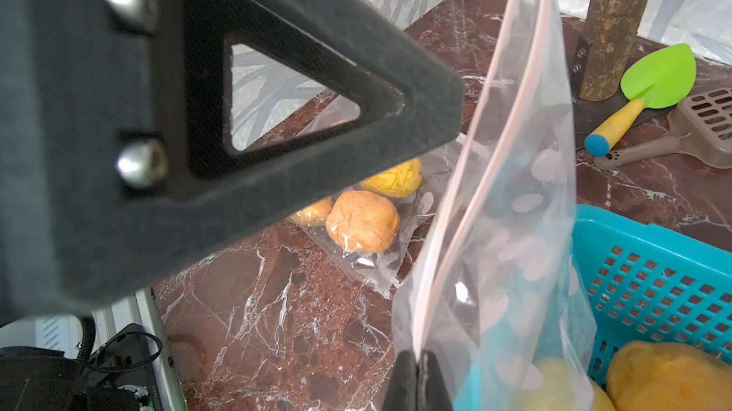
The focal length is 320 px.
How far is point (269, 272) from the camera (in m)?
0.379
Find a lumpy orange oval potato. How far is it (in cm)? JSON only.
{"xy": [692, 406], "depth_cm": 19.7}
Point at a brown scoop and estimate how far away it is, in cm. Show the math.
Location: (723, 130)
Edge pixels: (689, 97), (704, 162)
Size in the image = √((704 - 689)² + (162 - 97)²) = 67 px
Actual size ≈ 7.4 cm
Distance = focal length · actual size / size in the image = 320 · 7.4 / 67 = 35.3 cm
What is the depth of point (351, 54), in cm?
6.4
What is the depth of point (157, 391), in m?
0.327
